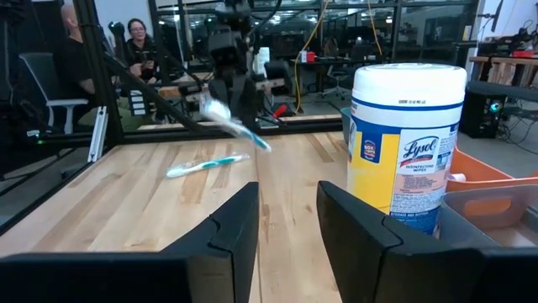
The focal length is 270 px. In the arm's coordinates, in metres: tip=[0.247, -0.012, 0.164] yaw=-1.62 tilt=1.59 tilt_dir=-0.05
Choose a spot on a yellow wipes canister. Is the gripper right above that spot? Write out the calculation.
Yellow wipes canister: at (410, 138)
Going straight down, the gripper lands: below the picture
Offset right in the picture ≈ 0.089 m
Offset up in the picture ≈ 0.088 m
Picture right, in the arm's axes = (cos(yaw), sin(yaw)) = (cos(-1.62), sin(-1.62)) = (-0.049, -0.999)
Picture up, in the arm's axes = (-sin(yaw), cos(yaw)) = (0.999, -0.049)
Move = offset right · picture right + offset up · picture up = 0.089 · (-0.049, -0.999) + 0.088 · (0.999, -0.049) = (0.084, -0.093) m
New position = tip + move = (0.247, -0.012) + (0.084, -0.093) = (0.331, -0.105) m
Length of the move = √(0.084² + (-0.093)²) = 0.125 m
Lined up (within 0.02 m)? 0.125 ≥ 0.02, so no
